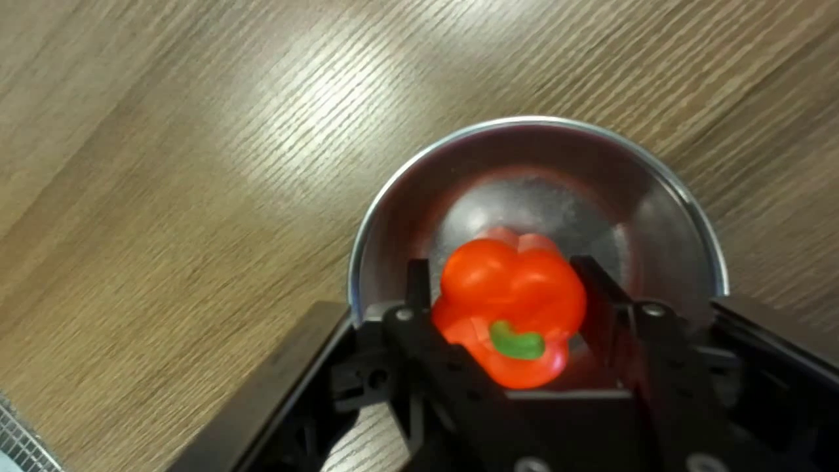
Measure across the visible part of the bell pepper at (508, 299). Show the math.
Physical span ≈ 4.5 cm
Opposite edges: (453, 252), (568, 349)
Span in pixels = √((568 − 453)² + (349 − 252)²) = 150 px
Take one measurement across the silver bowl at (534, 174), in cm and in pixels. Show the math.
Physical span ≈ 11.1 cm
Opposite edges: (363, 218), (708, 221)
Span in pixels = √((708 − 363)² + (221 − 218)²) = 345 px
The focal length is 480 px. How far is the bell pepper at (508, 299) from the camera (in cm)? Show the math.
Distance from the camera = focal length × physical span / span in pixels = 480 × 4.5 / 150 = 14.4 cm
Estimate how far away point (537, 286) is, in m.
0.141
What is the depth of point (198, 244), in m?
0.233
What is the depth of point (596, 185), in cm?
19.1
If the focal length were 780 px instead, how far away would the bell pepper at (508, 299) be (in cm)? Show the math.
Distance from the camera = focal length × physical span / span in pixels = 780 × 4.5 / 150 = 23.4 cm
